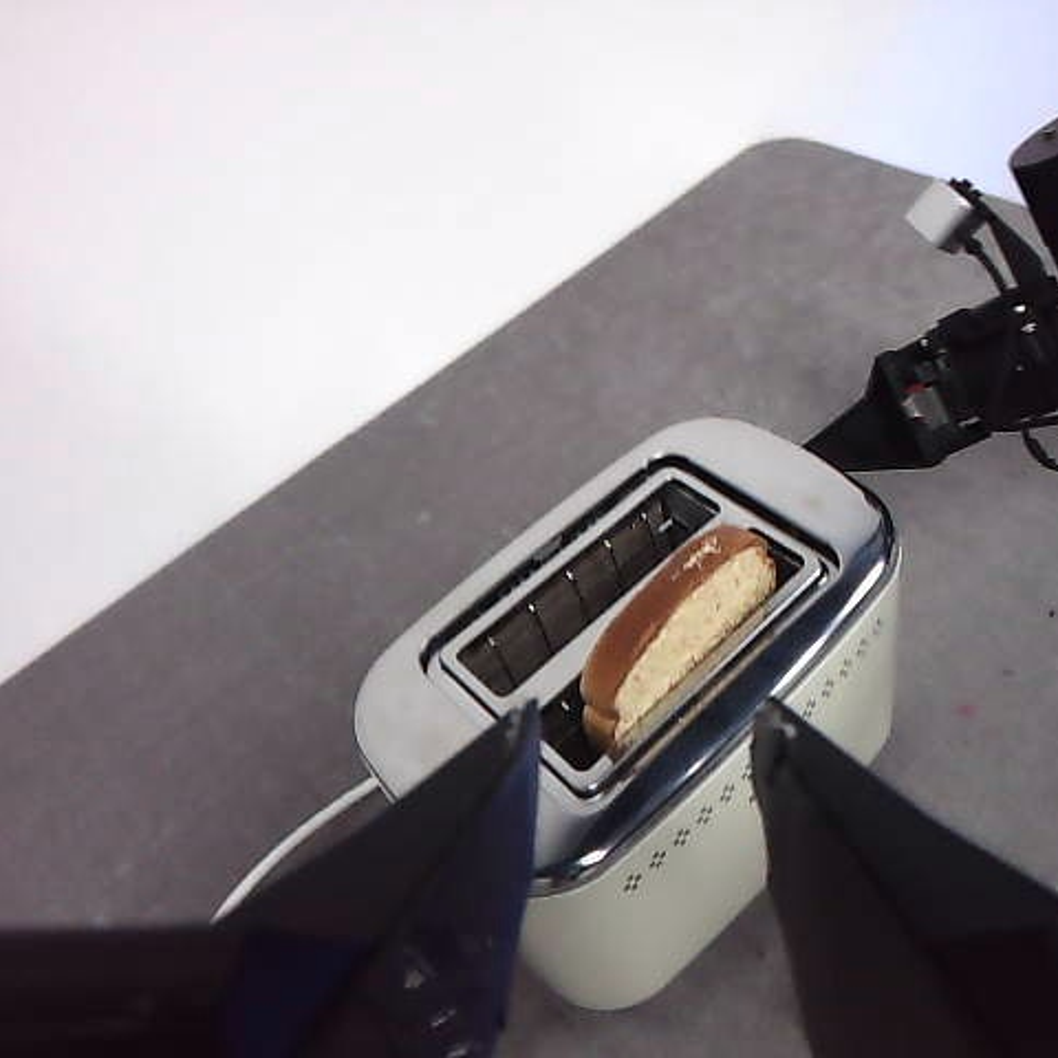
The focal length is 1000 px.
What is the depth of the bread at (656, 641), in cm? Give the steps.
Physical size ≈ 10.7 cm
Endpoints: (584, 719), (756, 536)
Apparent size = sqrt((756 - 584)^2 + (719 - 536)^2) = 251 px
Depth = focal length * physical size / apparent size = 1000 * 10.7 / 251 = 42.6 cm
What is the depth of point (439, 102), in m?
0.763
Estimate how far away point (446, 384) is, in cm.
86.5
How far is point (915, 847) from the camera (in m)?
0.090
